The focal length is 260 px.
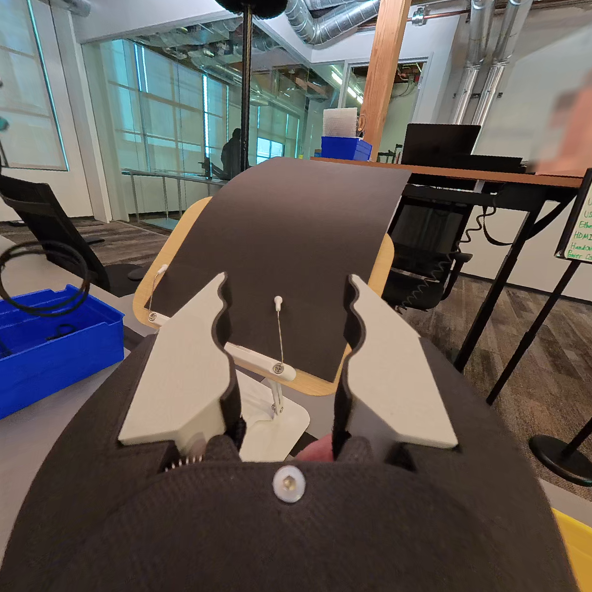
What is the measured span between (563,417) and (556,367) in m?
0.66

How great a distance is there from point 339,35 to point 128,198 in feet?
13.22

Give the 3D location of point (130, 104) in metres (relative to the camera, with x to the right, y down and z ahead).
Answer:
(-2.756, -3.165, 4.380)

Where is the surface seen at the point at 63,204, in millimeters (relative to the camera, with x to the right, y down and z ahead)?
(-3767, -1473, 4190)

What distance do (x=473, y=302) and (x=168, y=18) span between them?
461.0cm

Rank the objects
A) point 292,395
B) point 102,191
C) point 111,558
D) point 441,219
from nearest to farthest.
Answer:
point 111,558, point 292,395, point 441,219, point 102,191

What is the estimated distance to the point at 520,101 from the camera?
318.3 centimetres

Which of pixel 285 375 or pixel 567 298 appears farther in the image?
pixel 567 298

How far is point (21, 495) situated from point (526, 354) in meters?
2.87

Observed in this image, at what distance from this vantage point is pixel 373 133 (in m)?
2.27

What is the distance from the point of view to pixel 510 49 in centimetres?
281.4

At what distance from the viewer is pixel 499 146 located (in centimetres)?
338.3

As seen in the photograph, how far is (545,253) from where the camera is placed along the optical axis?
136.17 inches

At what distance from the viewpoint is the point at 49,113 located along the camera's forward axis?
380.3 centimetres

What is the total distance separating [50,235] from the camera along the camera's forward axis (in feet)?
3.60

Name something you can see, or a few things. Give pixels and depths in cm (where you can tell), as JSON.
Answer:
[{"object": "grey desk", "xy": [34, 465]}, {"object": "blue bin", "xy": [51, 355], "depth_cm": 39.5}, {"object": "dark board", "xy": [290, 246], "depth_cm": 37.3}]

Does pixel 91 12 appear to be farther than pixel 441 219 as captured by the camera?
Yes

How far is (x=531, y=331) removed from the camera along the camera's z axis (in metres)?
1.16
